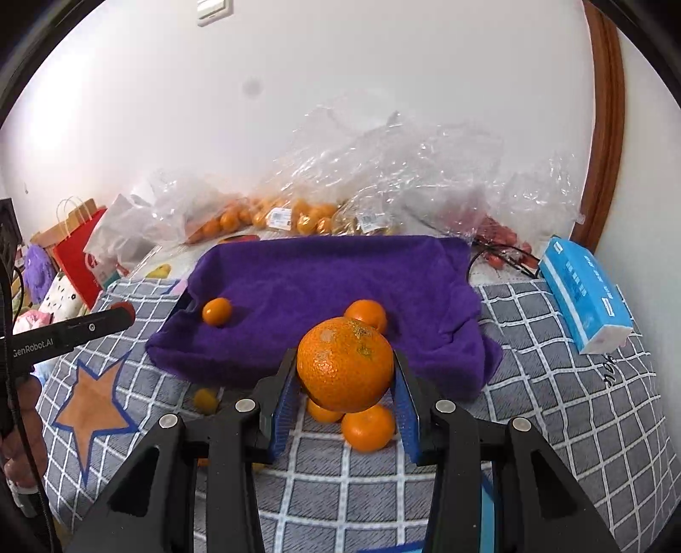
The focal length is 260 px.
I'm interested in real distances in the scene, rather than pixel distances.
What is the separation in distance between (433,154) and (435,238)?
0.125 meters

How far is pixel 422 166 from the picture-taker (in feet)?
1.047

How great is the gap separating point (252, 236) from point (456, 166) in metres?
0.357

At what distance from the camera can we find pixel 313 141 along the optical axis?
37.9cm

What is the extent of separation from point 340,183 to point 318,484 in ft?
1.366

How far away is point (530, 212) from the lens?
1.160 ft

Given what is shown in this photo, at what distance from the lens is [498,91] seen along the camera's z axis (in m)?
0.306

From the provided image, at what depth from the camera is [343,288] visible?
320mm

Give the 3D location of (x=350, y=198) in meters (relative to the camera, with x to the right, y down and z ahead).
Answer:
(0.007, -0.150, 0.411)

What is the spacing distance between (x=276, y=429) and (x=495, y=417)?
0.202 metres

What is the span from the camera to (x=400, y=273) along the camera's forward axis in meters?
0.335

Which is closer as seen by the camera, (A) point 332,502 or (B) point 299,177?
(A) point 332,502

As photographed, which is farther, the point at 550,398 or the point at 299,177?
the point at 299,177

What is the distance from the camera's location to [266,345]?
0.261 m

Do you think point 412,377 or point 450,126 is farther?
point 450,126

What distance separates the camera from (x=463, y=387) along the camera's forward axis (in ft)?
0.644

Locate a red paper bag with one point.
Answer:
[79, 251]

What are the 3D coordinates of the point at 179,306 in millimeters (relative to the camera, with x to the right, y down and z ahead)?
(-202, 19, 272)

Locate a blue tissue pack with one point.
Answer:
(585, 294)
